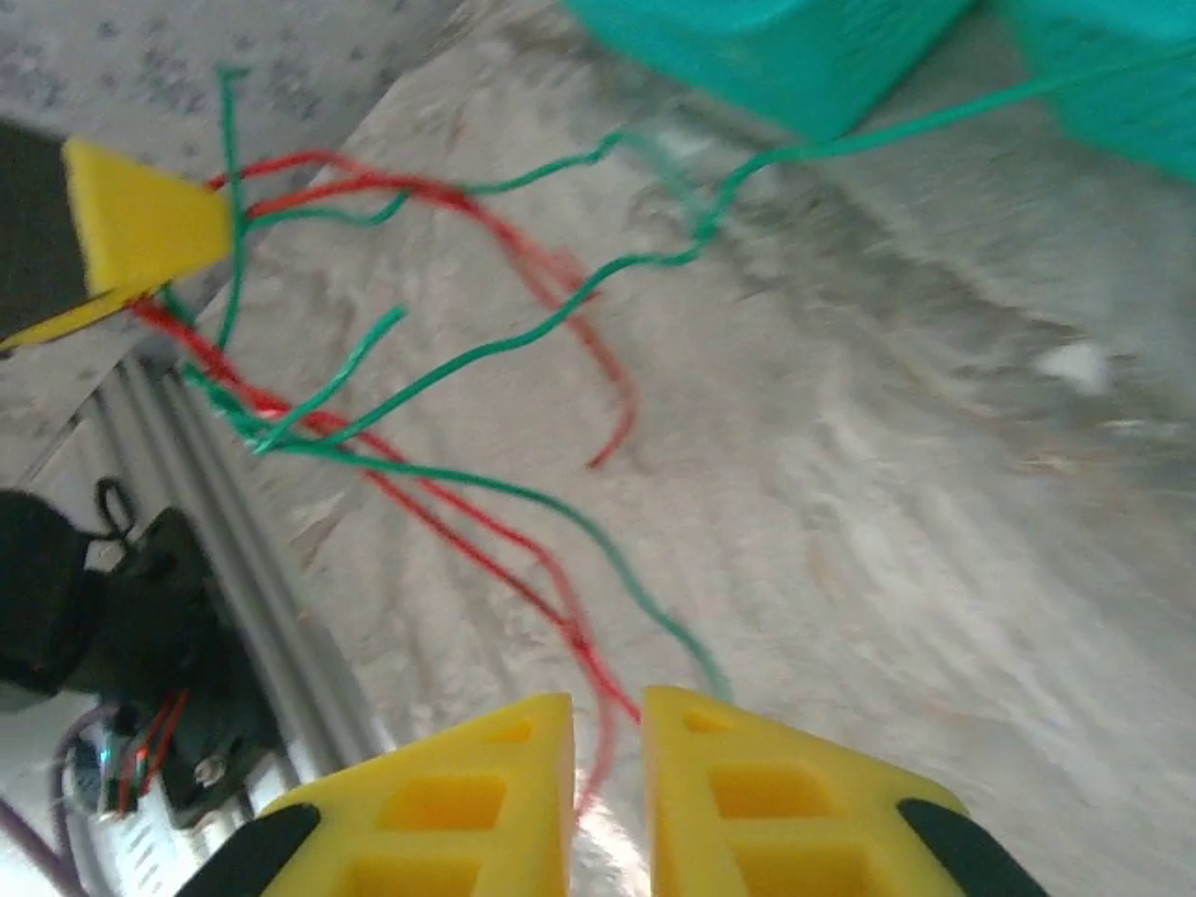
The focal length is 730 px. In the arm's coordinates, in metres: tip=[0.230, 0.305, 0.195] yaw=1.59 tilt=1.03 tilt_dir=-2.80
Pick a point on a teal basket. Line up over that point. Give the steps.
Teal basket: pixel (804, 64)
Where the gripper would land: (868, 799)
Error right in the image ≈ 0.037 m, ignoring height (the point only appears left of the landing spot because of the viewpoint)
Error up in the image ≈ 0.251 m
Image right, in the arm's axes = (cos(yaw), sin(yaw)) = (cos(1.59), sin(1.59)) = (-0.019, 1.000)
Image up, in the arm's axes = (-sin(yaw), cos(yaw)) = (-1.000, -0.019)
Move = error right · image right + error up · image up = 0.037 · (-0.019, 1.000) + 0.251 · (-1.000, -0.019) = (-0.252, 0.032) m
Target = tip + move = (0.230, 0.305) + (-0.252, 0.032) = (-0.022, 0.337) m
Distance to move = √((-0.252)² + 0.032²) = 0.254 m
Lined up to begin with (within 0.02 m)? 0.254 ≥ 0.02, so no
